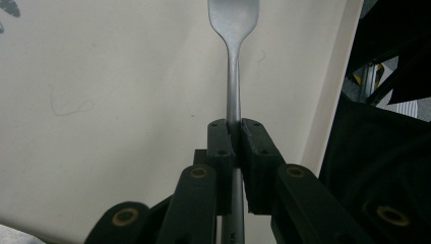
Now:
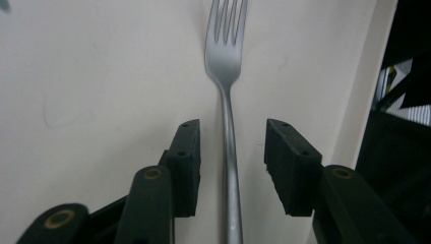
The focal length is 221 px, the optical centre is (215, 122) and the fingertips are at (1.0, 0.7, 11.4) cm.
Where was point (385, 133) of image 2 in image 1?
[363, 122]
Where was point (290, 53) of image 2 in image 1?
[268, 49]
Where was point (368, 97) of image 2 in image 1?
[336, 92]
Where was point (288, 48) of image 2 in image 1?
[266, 44]
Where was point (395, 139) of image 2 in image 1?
[373, 127]
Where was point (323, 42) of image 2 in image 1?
[298, 38]
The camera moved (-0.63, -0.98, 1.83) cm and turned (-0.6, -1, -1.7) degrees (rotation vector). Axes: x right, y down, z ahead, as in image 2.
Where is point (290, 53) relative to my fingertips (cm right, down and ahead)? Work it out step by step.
Same point in image 1: (268, 49)
Lens distortion: small
Corrected for the turn = (268, 49) rotated by (0.6, 1, 1.7) degrees = (274, 48)
Parallax in x = 274 - 290 = -16 px
Pixels from centre = 274 - 215 = 59 px
Depth = (focal length * move right - pixels from centre * move ahead) / parallax = (221 * (-0.63) - 59 * 1.83) / (-16) = (-139.23 - 107.97) / (-16) = -247.2 / (-16) = 15.4 cm
Right of the camera = (x - centre x) * depth / focal length = (290 - 215) * 15.4 / 221 = 5.2 cm
Down from the camera = (y - centre y) * depth / focal length = (53 - 122) * 15.4 / 221 = -4.8 cm
Offset = (right, down, depth) - fingertips = (5.2, -4.8, 15.4) - (1.0, 0.7, 11.4) = (4.2, -5.5, 4.0) cm
Is that point where the fingertips would close? no
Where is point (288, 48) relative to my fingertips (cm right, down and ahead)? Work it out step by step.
Same point in image 1: (266, 44)
Lens distortion: small
Corrected for the turn = (266, 44) rotated by (0.6, 1, 1.7) degrees = (273, 43)
Parallax in x = 273 - 288 = -15 px
Pixels from centre = 273 - 215 = 58 px
Depth = (focal length * move right - pixels from centre * move ahead) / parallax = (221 * (-0.63) - 58 * 1.83) / (-15) = (-139.23 - 106.14) / (-15) = -245.37 / (-15) = 16.4 cm
Right of the camera = (x - centre x) * depth / focal length = (288 - 215) * 16.4 / 221 = 5.4 cm
Down from the camera = (y - centre y) * depth / focal length = (48 - 122) * 16.4 / 221 = -5.5 cm
Offset = (right, down, depth) - fingertips = (5.4, -5.5, 16.4) - (1.0, 0.7, 11.4) = (4.4, -6.2, 5.0) cm
Is that point where the fingertips would close? no
